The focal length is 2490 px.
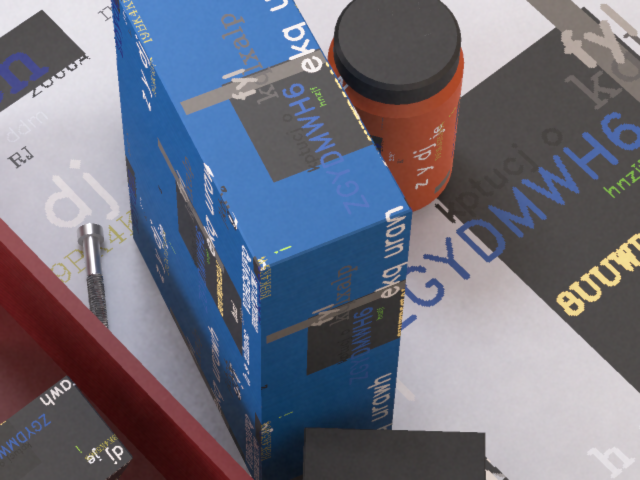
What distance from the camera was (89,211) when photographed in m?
1.176

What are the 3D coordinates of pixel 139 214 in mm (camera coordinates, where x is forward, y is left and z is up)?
(1128, 82, 12)

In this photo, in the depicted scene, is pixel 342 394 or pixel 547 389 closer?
pixel 342 394

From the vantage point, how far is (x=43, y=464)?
101.9 cm

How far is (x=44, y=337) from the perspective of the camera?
112.0 cm

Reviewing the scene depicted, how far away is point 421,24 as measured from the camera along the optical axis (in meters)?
1.100

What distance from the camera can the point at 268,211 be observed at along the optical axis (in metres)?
0.939

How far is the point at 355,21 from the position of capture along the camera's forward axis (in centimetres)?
110.0

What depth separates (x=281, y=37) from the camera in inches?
38.58

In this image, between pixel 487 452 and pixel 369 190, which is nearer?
pixel 369 190

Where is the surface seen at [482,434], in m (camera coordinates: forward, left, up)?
(1.054, -0.069, -0.082)

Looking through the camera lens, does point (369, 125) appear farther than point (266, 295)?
Yes

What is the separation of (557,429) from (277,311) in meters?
0.212

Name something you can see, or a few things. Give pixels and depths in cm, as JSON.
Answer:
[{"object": "bolt", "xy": [93, 268], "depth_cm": 114.9}]

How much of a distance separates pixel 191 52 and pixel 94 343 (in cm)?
15.3

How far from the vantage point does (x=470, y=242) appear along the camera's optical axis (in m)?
1.171

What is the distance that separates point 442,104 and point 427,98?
0.011 meters

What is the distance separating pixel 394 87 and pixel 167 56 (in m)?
0.143
